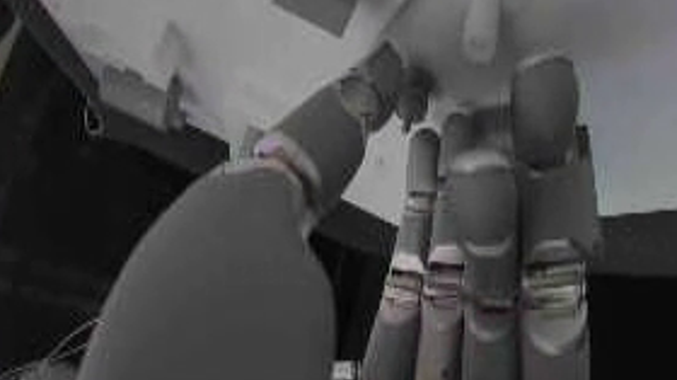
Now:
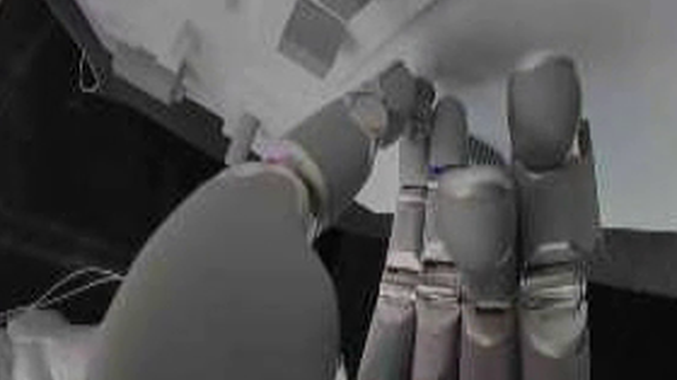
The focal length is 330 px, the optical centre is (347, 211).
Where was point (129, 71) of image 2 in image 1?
[121, 99]
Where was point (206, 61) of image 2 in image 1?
[200, 72]
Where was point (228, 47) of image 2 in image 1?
[221, 44]
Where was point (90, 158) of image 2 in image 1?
[101, 204]
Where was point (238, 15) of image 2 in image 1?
out of view
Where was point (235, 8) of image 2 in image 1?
out of view
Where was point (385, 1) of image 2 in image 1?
out of view
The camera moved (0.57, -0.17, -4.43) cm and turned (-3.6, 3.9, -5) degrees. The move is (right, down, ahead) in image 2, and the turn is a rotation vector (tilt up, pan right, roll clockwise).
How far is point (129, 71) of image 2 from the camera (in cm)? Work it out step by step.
Match in image 1: (121, 99)
Lens distortion: too large to triangulate
Depth by eye ≈ 23.0 cm
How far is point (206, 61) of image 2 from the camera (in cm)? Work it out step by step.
Match in image 1: (200, 72)
Lens distortion: too large to triangulate
Depth by eye ≈ 22.7 cm
